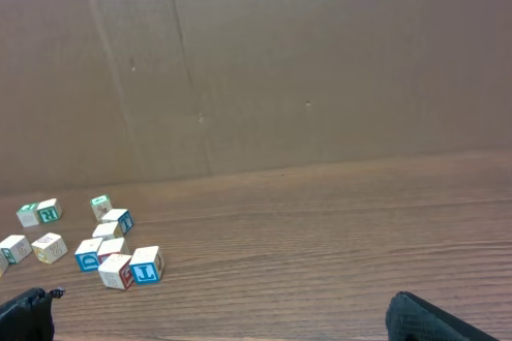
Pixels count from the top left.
TCP approach offset of the blue-lettered cube at 146,264: 24 centimetres
the blue-lettered cube at 146,264 left or right of hand: Left
